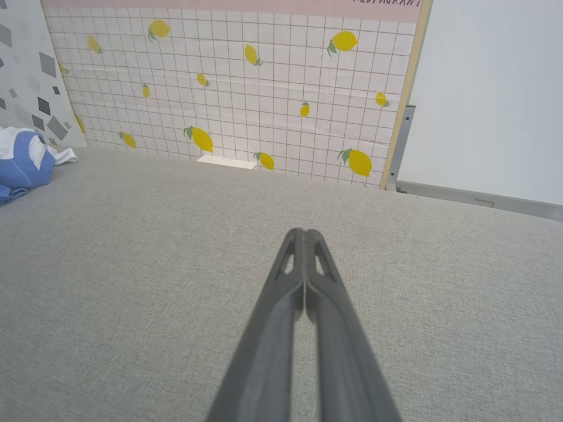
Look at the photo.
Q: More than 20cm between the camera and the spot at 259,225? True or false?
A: true
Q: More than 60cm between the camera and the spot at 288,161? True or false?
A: true
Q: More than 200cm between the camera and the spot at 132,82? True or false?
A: false
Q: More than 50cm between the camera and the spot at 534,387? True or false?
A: false
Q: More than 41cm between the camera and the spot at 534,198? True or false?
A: true
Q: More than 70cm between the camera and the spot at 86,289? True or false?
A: false
